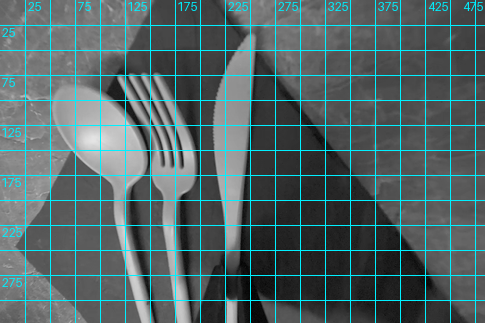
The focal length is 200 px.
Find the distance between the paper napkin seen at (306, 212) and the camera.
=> 80 mm.
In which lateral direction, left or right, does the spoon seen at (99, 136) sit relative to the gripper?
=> Left.
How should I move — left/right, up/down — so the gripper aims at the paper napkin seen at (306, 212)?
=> 31 mm right and 36 mm up.
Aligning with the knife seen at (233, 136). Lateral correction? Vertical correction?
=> 2 mm right and 64 mm up.
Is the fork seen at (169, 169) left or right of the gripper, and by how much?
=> 26 mm left.
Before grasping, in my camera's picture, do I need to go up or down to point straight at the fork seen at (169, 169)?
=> Up.
